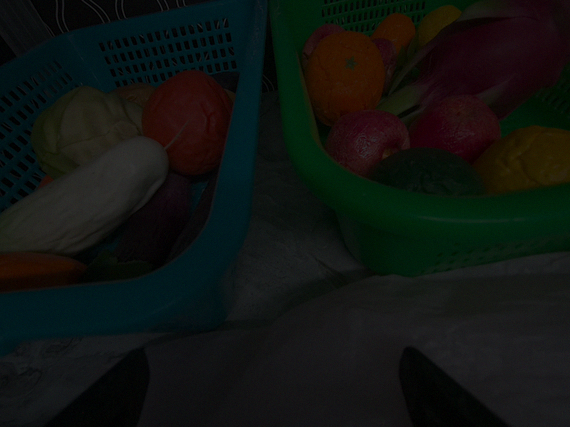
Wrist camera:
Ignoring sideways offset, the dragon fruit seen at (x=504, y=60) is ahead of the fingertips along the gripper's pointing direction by 156 millimeters.
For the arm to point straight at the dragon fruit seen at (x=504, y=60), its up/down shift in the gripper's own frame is 99 millimeters up.
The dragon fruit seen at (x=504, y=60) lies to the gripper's right.
